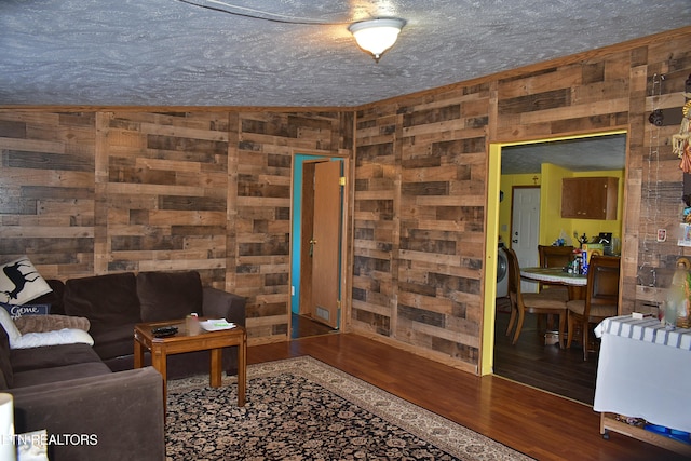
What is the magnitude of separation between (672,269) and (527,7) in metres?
1.95

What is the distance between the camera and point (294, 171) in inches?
258

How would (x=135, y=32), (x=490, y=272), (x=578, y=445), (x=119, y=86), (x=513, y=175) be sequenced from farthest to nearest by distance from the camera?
(x=513, y=175) → (x=490, y=272) → (x=119, y=86) → (x=578, y=445) → (x=135, y=32)

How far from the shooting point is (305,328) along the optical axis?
6520mm

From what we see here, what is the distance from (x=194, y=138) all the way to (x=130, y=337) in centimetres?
207

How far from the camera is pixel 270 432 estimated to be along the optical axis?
3477mm

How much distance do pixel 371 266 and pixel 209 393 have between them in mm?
2520

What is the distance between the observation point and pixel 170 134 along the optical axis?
523 cm

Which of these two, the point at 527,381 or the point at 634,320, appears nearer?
the point at 634,320

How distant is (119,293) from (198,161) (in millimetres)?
1505

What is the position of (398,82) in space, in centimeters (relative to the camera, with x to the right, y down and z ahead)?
(47, -129, 477)

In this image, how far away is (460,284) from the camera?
504 centimetres

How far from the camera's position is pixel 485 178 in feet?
15.8

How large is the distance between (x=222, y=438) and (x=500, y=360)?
300cm

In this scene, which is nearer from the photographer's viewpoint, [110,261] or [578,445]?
[578,445]

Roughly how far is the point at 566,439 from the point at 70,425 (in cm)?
289

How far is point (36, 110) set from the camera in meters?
4.57

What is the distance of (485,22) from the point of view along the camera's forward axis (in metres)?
3.07

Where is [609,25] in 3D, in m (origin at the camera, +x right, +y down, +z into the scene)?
(1.57, -1.22, 3.23)

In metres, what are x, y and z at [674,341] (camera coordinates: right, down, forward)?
(1.87, 0.63, 3.10)

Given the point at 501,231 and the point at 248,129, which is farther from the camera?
the point at 501,231

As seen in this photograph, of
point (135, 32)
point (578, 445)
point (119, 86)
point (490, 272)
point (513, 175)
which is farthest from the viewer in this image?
point (513, 175)

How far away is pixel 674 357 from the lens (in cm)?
311
